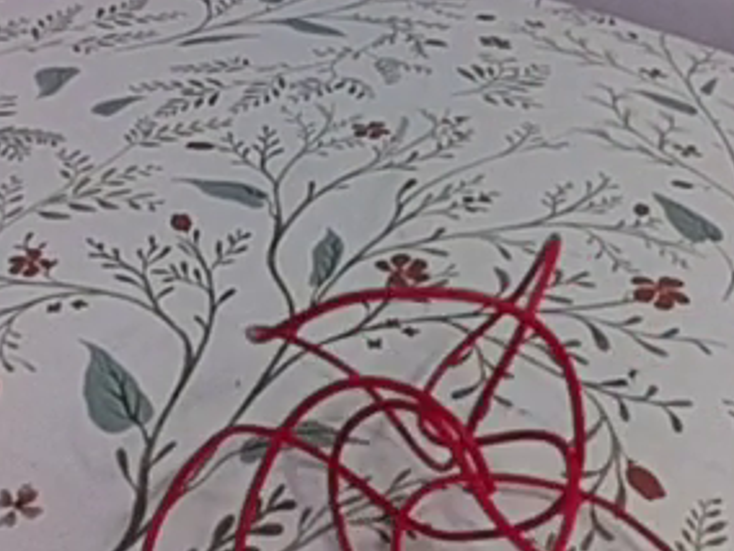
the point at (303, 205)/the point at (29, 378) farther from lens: The point at (303, 205).
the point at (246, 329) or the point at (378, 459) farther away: The point at (246, 329).
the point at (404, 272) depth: 24.8 cm.
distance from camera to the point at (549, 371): 21.6 cm.
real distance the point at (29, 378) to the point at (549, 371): 12.7 cm.
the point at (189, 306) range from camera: 22.8 cm.
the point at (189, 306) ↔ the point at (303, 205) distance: 6.1 cm.
